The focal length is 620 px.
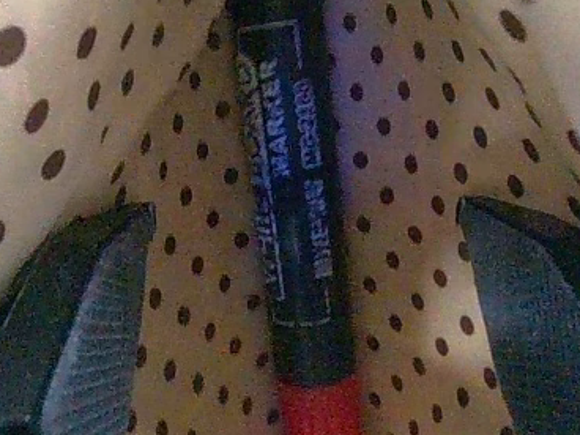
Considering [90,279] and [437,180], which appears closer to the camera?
[90,279]

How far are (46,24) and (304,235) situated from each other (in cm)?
7.6

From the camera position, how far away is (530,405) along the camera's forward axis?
84 millimetres

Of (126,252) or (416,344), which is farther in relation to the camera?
(416,344)

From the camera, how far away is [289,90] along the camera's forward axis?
124mm

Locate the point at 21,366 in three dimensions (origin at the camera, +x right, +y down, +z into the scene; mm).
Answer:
(-27, 15, 63)

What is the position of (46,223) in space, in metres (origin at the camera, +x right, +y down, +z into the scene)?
(-0.032, 0.001, 0.081)

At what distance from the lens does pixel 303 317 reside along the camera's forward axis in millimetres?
134

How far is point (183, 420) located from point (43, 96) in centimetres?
7.9

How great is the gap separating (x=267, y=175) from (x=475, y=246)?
0.05 metres

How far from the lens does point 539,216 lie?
0.09 metres

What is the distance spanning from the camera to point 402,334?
14.0 centimetres

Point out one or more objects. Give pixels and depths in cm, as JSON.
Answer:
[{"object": "markers", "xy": [292, 308], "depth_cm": 13.4}]

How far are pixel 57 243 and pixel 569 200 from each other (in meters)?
0.07

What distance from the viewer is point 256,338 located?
14.3 cm

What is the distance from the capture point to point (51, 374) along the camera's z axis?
2.48 inches

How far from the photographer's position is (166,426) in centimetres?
12.2
